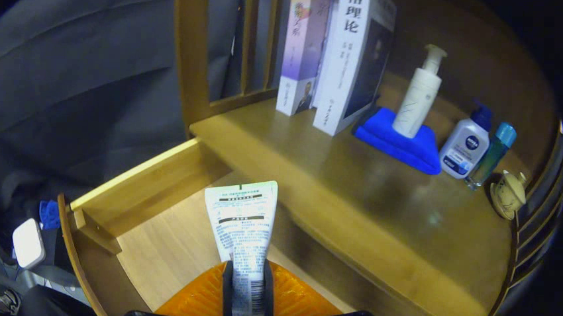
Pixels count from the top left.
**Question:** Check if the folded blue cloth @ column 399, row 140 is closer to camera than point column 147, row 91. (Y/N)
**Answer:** Y.

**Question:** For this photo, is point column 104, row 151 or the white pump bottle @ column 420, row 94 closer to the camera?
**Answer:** The white pump bottle @ column 420, row 94.

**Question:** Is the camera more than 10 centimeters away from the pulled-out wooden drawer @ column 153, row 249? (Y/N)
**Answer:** Y.

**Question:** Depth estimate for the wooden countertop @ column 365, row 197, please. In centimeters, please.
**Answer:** About 21.3 centimeters.

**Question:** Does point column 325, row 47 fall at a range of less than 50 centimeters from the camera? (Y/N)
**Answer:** Y.

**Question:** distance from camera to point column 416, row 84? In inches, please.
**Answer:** About 10.3 inches.

